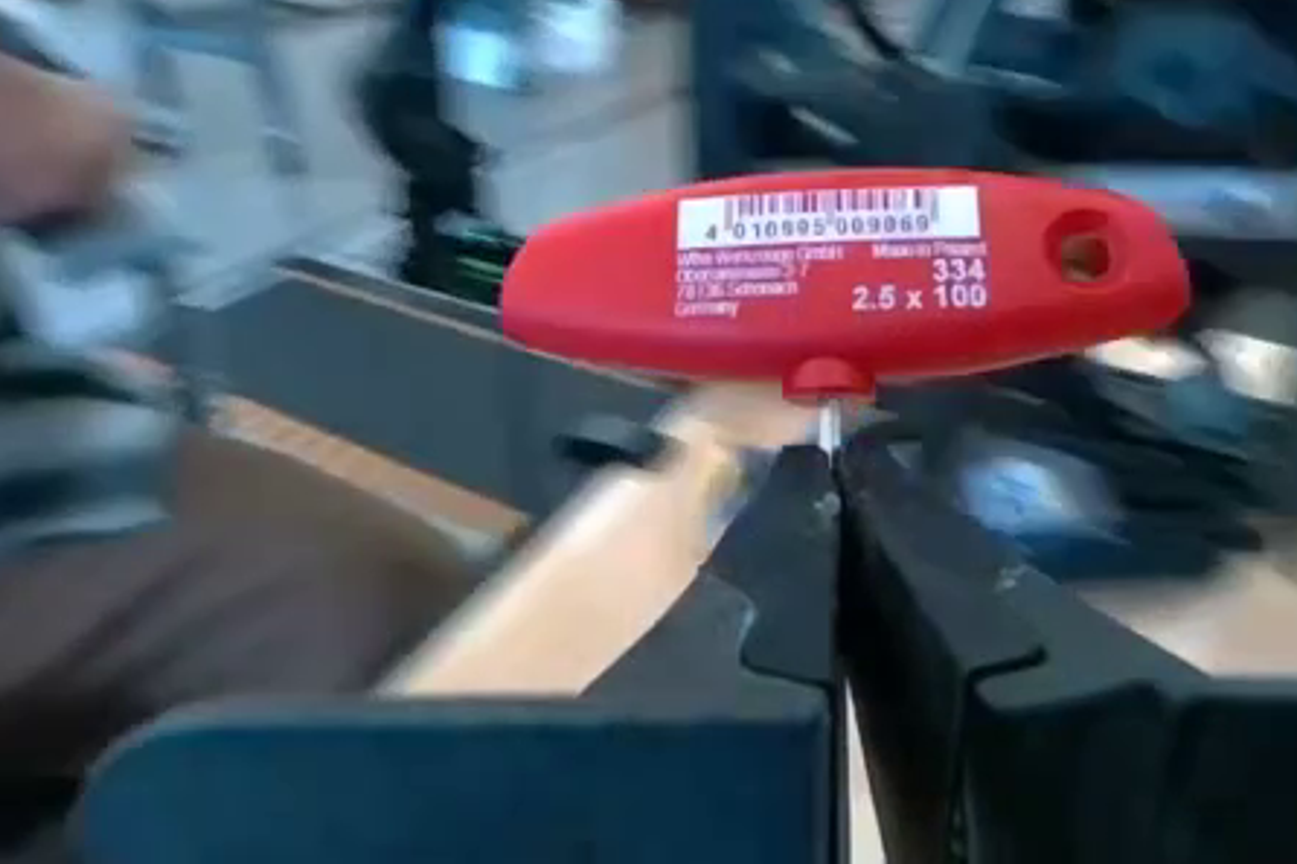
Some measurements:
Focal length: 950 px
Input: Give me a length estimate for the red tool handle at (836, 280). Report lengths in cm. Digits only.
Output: 7.6
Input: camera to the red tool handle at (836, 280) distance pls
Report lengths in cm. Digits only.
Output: 10.3
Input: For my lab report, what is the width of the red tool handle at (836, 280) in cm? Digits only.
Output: 2.5
